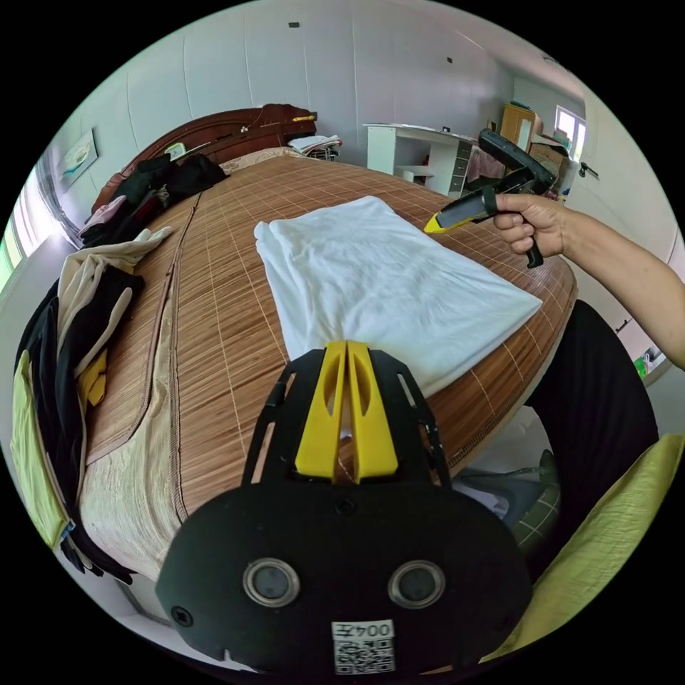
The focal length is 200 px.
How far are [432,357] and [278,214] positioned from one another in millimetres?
453

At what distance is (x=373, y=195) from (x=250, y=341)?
0.483m

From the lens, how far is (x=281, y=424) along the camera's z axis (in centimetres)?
7.4

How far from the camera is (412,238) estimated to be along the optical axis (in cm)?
27.8

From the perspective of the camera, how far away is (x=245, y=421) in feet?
0.469

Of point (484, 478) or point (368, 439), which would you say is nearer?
point (368, 439)

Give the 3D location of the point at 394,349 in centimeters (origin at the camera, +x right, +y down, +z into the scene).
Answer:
(4.0, -0.1, 16.2)

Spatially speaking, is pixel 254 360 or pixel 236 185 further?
pixel 236 185

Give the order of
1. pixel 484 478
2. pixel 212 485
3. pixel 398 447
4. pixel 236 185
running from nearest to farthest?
pixel 398 447
pixel 212 485
pixel 484 478
pixel 236 185

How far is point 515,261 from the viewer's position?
0.834 ft

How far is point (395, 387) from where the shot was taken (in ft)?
0.297

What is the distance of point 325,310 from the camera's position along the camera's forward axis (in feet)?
0.635

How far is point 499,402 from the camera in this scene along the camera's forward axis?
0.132 metres

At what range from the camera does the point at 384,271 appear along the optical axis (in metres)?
0.229

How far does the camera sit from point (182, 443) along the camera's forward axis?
0.429 feet

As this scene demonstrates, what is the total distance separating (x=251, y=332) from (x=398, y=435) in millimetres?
192

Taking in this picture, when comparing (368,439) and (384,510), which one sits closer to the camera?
(384,510)

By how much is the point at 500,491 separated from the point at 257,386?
1.396 ft

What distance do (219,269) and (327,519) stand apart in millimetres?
369

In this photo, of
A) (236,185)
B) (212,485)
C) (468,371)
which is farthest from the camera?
(236,185)

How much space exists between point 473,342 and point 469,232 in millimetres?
316

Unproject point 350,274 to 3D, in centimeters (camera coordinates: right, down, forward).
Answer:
(0.7, -8.8, 22.7)

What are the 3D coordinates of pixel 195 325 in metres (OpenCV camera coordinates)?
(-0.198, -0.033, 0.225)
